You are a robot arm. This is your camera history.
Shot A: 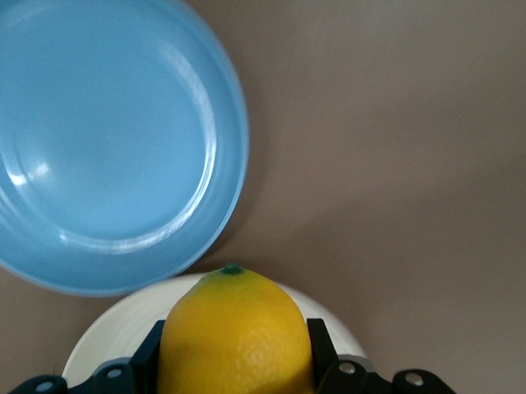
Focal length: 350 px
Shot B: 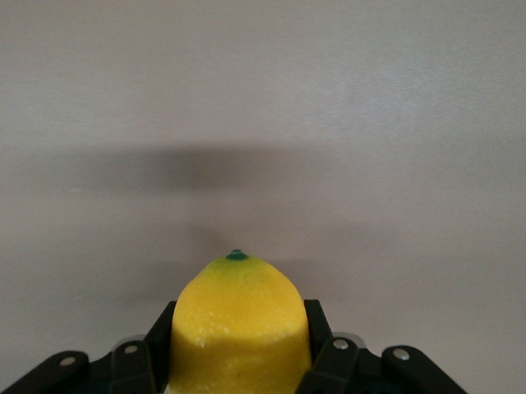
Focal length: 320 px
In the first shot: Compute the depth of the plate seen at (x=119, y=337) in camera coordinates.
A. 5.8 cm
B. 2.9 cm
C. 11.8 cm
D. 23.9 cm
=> D.
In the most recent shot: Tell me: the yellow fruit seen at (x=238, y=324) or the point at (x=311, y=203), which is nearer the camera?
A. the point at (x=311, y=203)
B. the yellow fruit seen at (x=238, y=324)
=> B.
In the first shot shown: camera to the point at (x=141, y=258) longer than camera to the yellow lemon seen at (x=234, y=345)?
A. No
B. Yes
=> B.
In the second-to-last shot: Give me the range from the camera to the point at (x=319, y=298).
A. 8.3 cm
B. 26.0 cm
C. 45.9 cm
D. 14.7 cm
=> B.
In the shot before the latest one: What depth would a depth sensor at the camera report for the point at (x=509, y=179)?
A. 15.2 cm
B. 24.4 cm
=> B.
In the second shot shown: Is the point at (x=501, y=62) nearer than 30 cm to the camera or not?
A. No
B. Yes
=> B.
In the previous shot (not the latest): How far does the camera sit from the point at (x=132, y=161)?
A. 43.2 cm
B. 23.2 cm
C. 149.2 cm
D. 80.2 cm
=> B.
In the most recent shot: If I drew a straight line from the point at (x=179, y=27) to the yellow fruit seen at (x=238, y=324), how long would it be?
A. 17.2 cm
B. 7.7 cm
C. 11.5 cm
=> A.
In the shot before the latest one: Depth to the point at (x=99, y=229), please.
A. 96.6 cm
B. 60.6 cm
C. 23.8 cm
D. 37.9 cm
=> C.
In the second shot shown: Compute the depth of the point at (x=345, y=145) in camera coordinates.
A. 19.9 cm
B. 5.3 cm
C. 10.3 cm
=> A.
